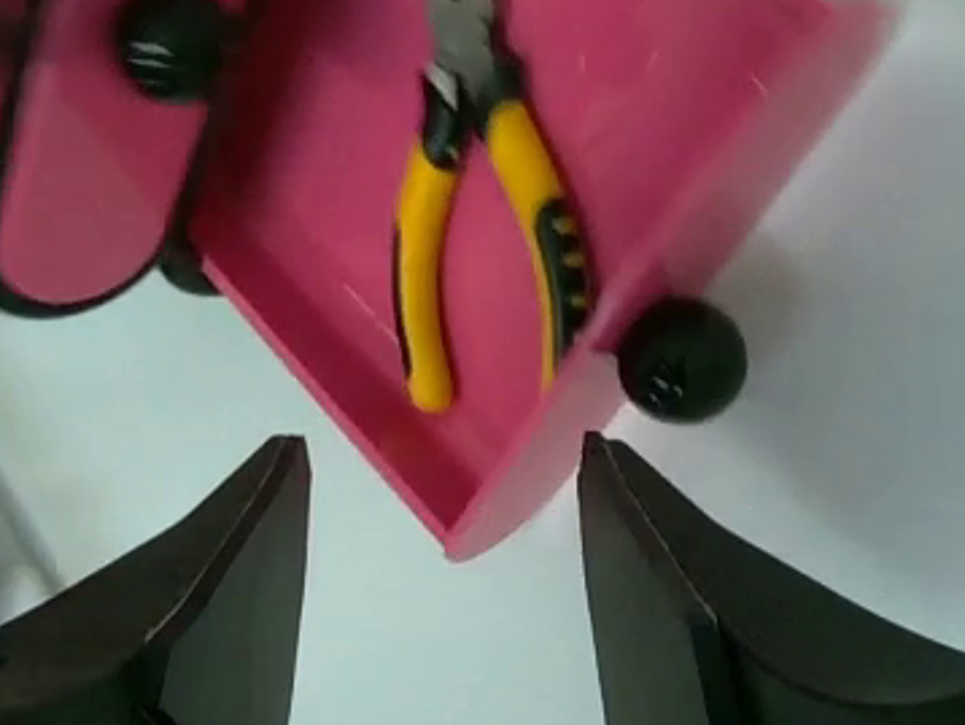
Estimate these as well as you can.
(1) Quick one: fingertip distance to the single pulled-out magenta drawer located at x=712, y=49?
Solution: roughly 141 millimeters
